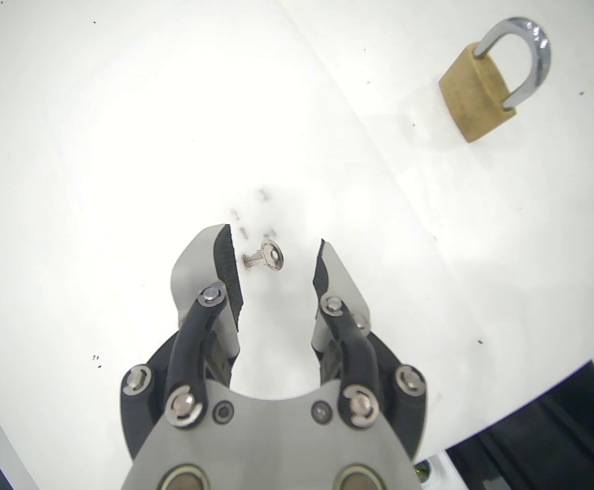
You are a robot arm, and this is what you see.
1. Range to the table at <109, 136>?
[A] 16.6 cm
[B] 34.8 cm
[A]
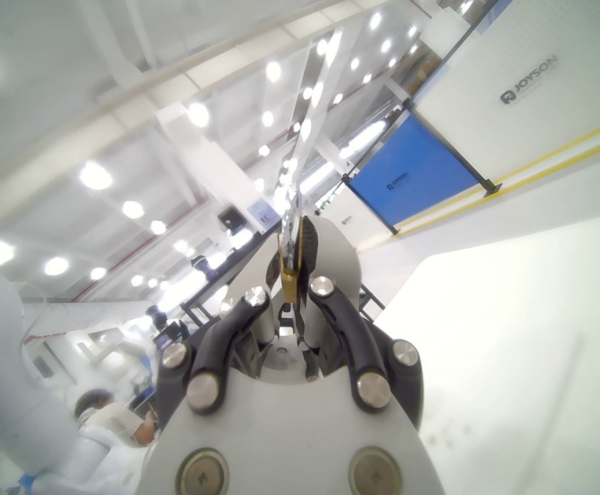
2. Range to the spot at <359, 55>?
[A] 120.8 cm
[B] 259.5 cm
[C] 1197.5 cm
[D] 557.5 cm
[D]
